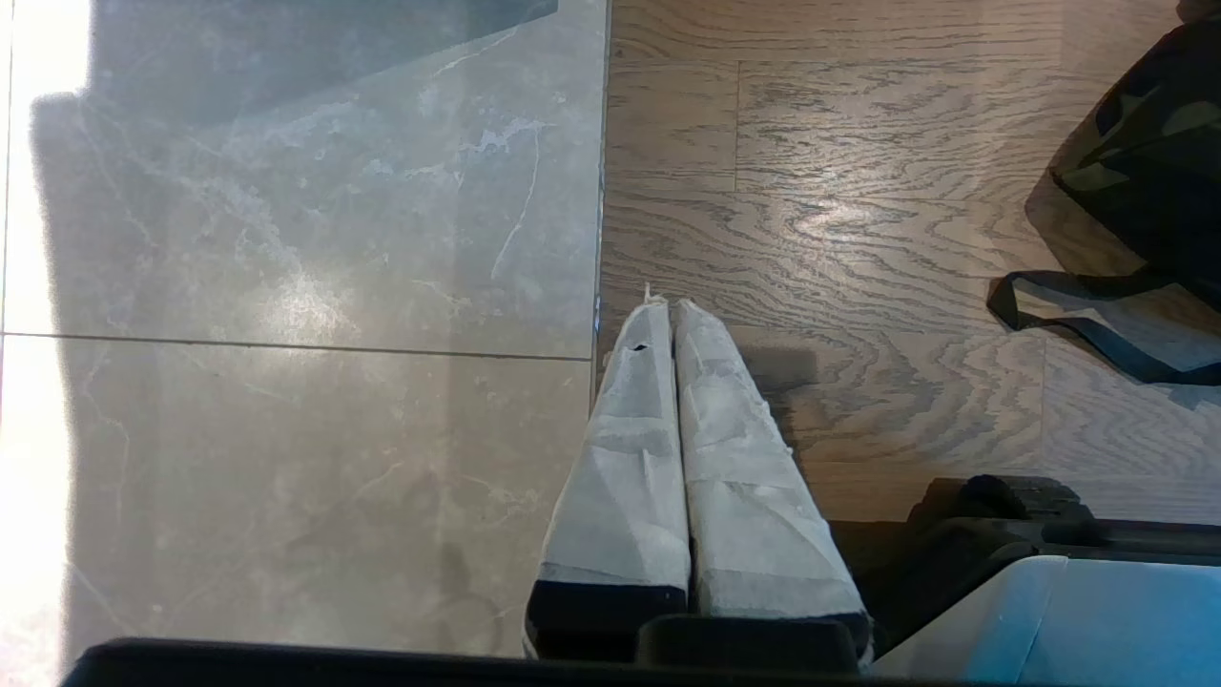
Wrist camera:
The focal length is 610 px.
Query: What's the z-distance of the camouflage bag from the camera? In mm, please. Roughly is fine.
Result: About 495 millimetres.
